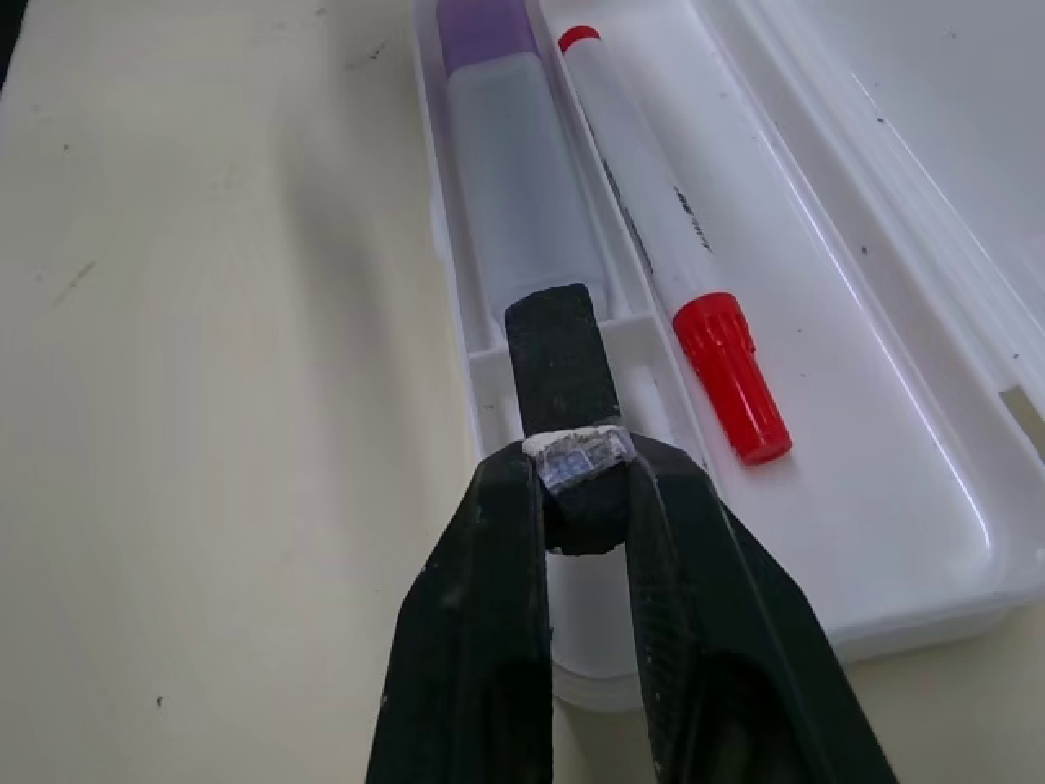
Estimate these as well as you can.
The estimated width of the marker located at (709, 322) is 1.4 cm.
